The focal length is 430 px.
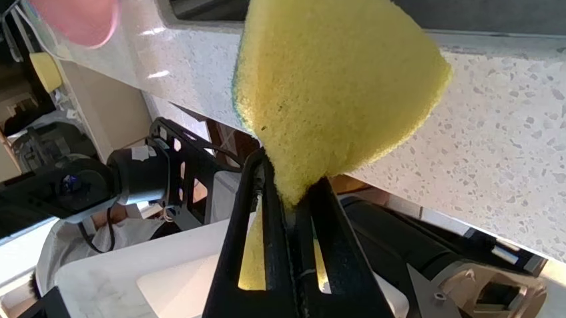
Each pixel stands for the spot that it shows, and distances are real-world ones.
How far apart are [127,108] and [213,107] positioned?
1.019 meters

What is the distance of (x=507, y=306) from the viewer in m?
0.687

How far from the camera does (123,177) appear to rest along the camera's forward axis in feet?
2.017

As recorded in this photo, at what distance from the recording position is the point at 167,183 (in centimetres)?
65.4

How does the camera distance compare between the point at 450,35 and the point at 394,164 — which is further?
the point at 394,164

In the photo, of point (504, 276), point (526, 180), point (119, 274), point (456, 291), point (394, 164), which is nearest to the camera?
point (526, 180)

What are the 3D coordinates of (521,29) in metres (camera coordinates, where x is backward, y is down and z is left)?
(-0.213, -0.060, -0.109)

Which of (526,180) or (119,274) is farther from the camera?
(119,274)

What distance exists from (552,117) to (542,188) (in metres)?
0.035

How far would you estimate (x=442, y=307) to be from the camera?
1.209ft

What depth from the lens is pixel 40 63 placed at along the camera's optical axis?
4.144 feet

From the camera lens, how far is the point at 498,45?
20.2 cm

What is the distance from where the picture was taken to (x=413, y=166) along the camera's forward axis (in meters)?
0.263

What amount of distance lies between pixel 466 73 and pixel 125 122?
4.310ft

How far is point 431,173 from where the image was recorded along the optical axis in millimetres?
254

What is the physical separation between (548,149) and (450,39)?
0.068 metres

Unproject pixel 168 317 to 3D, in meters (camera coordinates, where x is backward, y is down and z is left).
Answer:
(-0.303, 0.116, 0.084)
